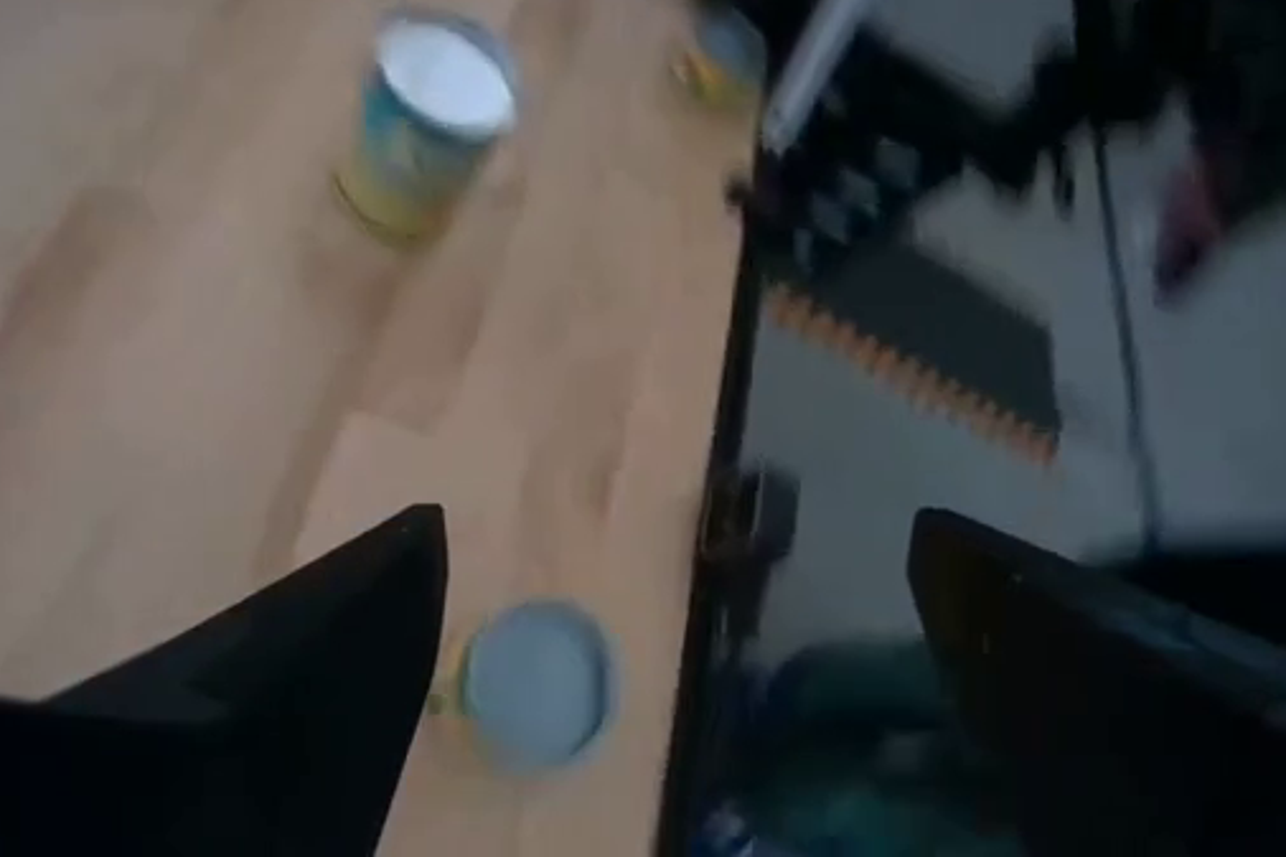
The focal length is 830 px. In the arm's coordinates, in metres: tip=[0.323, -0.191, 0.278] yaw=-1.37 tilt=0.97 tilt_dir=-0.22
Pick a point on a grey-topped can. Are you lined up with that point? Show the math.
Grey-topped can: at (537, 687)
Where the gripper would land if lowered vertically: (272, 752)
Gap right in the image: about 0.108 m
Gap up in the image: about 0.033 m
Image right, in the arm's axes = (cos(yaw), sin(yaw)) = (cos(-1.37), sin(-1.37)) = (0.199, -0.980)
Image up, in the arm's axes = (-sin(yaw), cos(yaw)) = (0.980, 0.199)
Move = gap right * image right + gap up * image up = 0.108 * (0.199, -0.980) + 0.033 * (0.980, 0.199) = (0.054, -0.099) m
Target = tip + move = (0.323, -0.191) + (0.054, -0.099) = (0.377, -0.290) m
Distance to move = sqrt(0.054^2 + (-0.099)^2) = 0.113 m
Lined up (within 0.02 m)? 0.113 >= 0.02, so no
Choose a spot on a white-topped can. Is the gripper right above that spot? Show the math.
White-topped can: at (420, 146)
Where the gripper would land if lowered vertically: (272, 752)
Gap right in the image: about -0.001 m
Gap up in the image: about 0.246 m
Image right, in the arm's axes = (cos(yaw), sin(yaw)) = (cos(-1.37), sin(-1.37)) = (0.199, -0.980)
Image up, in the arm's axes = (-sin(yaw), cos(yaw)) = (0.980, 0.199)
Move = gap right * image right + gap up * image up = -0.001 * (0.199, -0.980) + 0.246 * (0.980, 0.199) = (0.241, 0.050) m
Target = tip + move = (0.323, -0.191) + (0.241, 0.050) = (0.564, -0.141) m
Distance to move = sqrt(0.241^2 + 0.050^2) = 0.246 m
Lined up (within 0.02 m)? 0.246 >= 0.02, so no
